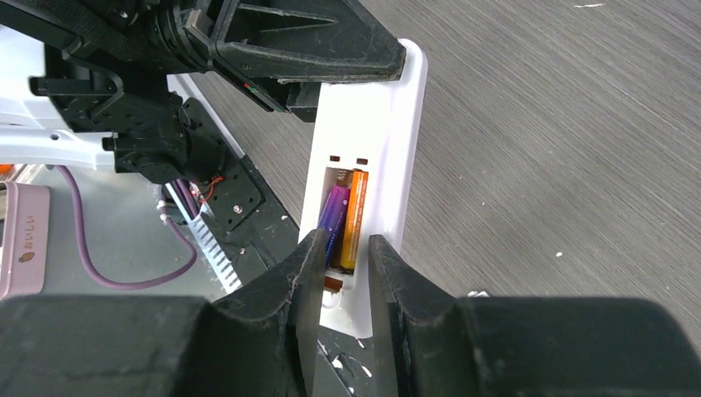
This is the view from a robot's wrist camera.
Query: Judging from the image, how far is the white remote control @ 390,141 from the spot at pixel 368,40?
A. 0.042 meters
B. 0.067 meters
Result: A. 0.042 meters
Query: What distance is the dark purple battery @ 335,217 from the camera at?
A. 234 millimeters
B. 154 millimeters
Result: B. 154 millimeters
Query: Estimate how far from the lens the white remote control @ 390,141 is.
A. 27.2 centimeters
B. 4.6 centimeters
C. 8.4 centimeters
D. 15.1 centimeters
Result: D. 15.1 centimeters
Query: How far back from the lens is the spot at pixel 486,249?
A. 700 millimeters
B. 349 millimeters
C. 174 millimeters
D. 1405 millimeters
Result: B. 349 millimeters
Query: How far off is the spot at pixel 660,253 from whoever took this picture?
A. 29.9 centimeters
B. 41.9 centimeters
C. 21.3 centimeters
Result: A. 29.9 centimeters
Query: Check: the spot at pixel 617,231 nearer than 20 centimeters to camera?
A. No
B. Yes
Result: A. No
